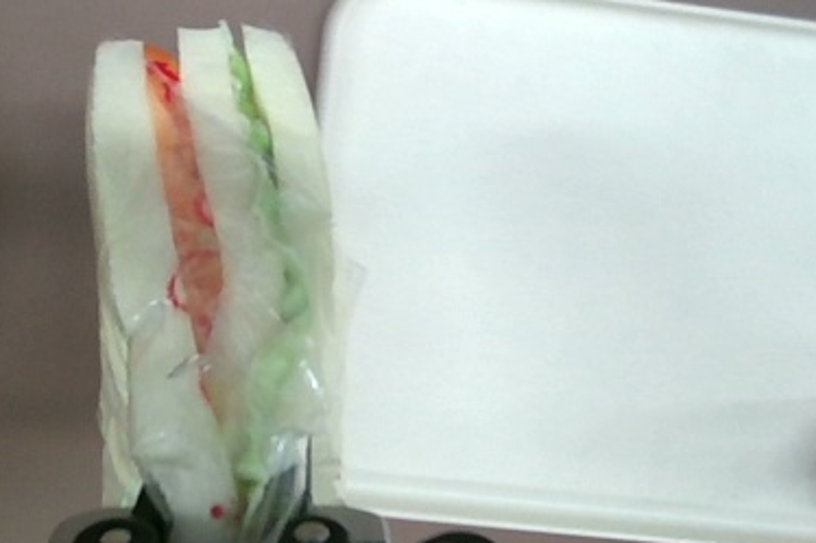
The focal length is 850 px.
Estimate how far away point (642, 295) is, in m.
0.41
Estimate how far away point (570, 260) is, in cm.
40.5
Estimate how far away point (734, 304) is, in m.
0.41
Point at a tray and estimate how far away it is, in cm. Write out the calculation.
Pixel: (646, 232)
Edges: (651, 539), (700, 7)
Size in the image = √((700 − 651)² + (539 − 7)²) = 534 px
True size ≈ 26.9 cm
Distance = focal length × true size / size in the image = 850 × 26.9 / 534 = 42.8 cm
